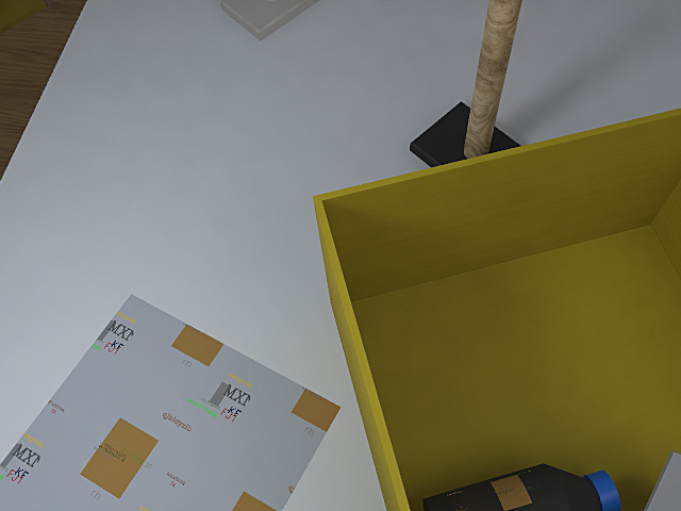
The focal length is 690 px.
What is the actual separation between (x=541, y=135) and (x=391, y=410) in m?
0.309

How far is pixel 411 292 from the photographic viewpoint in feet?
1.949

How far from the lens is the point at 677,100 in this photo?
0.678 m

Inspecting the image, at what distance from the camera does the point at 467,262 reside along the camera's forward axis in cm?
58.3

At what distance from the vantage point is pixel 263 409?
557 millimetres

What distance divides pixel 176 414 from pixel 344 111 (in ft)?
1.085

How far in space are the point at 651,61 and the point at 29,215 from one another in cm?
63.2

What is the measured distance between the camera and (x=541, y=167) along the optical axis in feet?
1.565

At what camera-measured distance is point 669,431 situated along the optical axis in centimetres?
52.7

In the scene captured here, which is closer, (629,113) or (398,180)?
(398,180)

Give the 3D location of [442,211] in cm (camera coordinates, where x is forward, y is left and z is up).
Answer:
(49.6, -7.3, 3.2)

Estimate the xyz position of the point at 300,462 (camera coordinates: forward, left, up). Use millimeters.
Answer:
(536, 31, -159)

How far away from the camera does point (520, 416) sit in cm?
53.9

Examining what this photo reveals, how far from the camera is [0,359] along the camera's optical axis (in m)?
0.591

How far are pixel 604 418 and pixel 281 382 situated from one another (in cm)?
25.8

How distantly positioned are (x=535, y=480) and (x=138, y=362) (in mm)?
327

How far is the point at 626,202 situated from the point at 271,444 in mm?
345

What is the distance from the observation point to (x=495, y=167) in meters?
0.462

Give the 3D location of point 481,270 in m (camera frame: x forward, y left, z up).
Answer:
(0.600, -0.123, -0.013)
